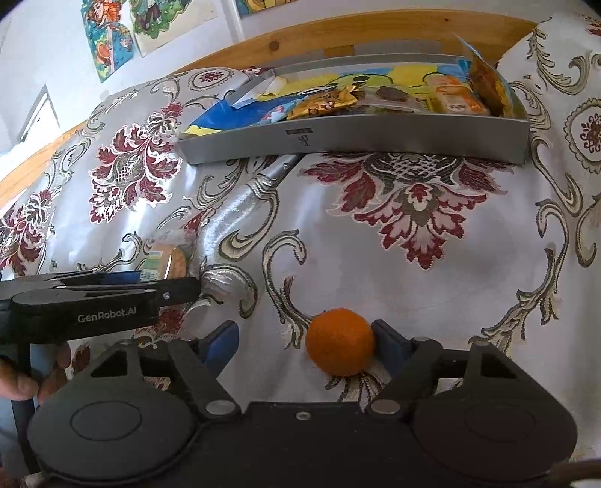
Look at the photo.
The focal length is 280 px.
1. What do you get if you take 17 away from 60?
Taking 17 away from 60 leaves 43.
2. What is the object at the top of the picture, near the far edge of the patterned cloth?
It is a shallow grey box with wrapped packets inside.
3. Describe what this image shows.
Black gripper fingers reach toward a round orange object on a silvery cloth with red and gold patterns, with a small packet held in another gripper on the left and colourful pictures on the wall behind.
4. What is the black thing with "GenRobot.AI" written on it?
Part of another gripper
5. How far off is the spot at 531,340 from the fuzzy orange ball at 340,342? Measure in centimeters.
10.8 cm
